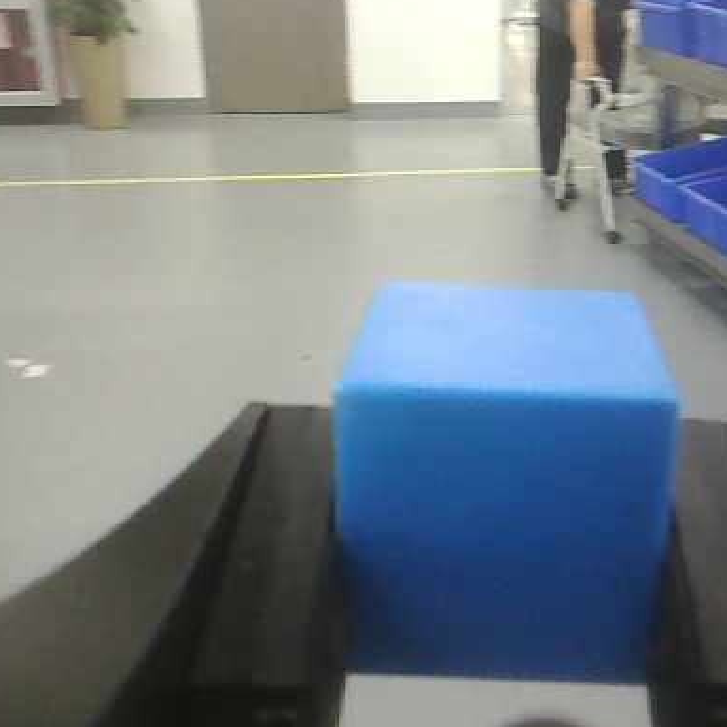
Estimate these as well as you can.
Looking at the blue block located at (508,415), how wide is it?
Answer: Approximately 3.3 cm.
